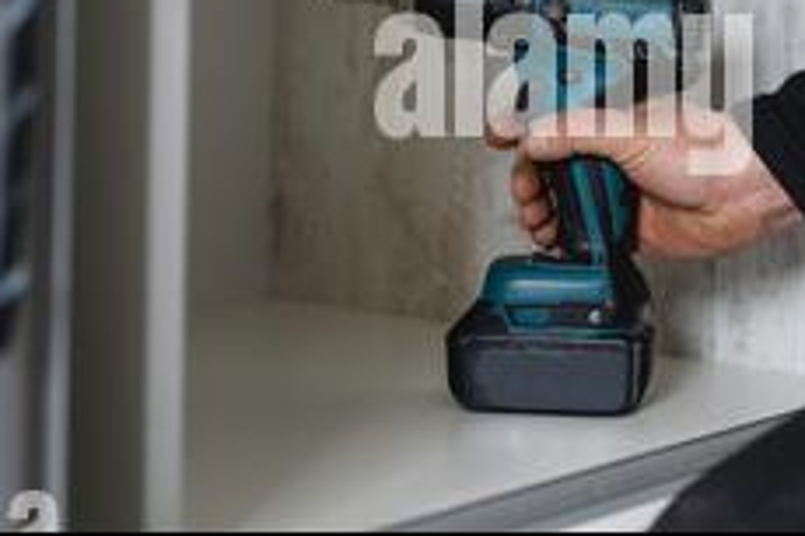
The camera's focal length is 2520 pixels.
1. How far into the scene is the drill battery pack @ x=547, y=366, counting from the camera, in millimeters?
about 1328 mm
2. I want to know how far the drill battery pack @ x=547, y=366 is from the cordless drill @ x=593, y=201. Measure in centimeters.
about 9.2 cm
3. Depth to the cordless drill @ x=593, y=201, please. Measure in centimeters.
about 135.1 cm
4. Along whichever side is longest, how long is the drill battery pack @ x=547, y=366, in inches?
about 4.2 in
